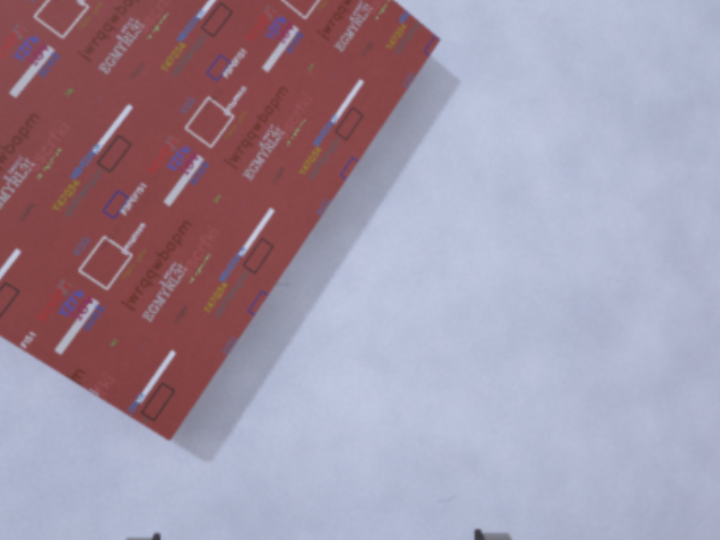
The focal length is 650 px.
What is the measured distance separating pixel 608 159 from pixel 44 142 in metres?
0.204

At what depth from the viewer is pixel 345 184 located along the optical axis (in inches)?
8.76

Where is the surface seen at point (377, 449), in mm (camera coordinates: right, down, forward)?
(6, 61, 227)

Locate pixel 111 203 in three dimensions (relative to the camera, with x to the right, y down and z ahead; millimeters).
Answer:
(-73, -19, 185)

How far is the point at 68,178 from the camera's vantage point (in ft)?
0.593

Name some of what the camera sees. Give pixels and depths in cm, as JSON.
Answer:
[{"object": "book", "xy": [87, 99], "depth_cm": 18.2}]

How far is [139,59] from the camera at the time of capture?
0.187 m

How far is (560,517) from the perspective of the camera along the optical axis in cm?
25.2

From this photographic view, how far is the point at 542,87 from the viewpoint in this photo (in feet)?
0.818

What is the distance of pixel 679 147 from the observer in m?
0.271

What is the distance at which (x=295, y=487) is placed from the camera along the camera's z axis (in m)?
0.217

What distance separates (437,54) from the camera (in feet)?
0.768

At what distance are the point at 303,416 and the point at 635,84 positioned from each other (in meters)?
0.183
